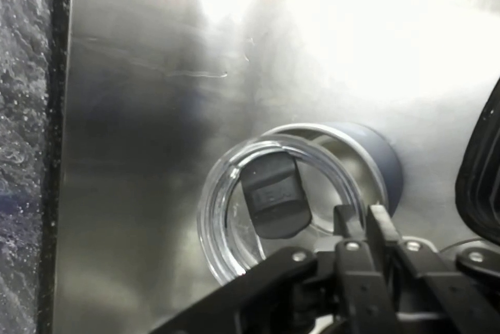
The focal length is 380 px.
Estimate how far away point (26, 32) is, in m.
0.203
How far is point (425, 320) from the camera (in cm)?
9.6
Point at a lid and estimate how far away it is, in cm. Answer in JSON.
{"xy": [231, 228], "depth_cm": 21.6}
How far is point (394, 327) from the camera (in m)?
0.081
